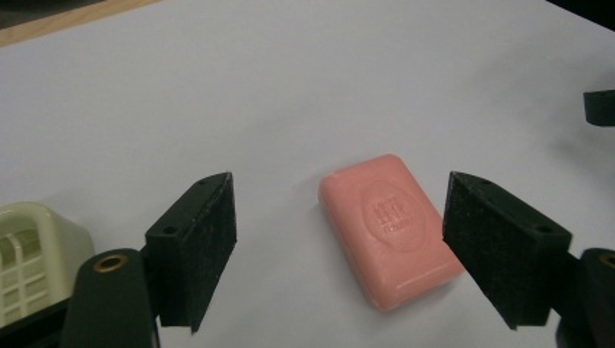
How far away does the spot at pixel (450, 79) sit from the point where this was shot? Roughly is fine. 27 cm.
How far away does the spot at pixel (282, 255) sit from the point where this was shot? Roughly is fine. 18 cm.
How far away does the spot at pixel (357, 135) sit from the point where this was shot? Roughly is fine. 23 cm.
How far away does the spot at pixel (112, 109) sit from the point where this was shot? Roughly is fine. 24 cm.
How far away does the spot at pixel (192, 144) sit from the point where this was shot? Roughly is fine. 22 cm.
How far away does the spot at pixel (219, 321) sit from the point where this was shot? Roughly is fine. 16 cm.
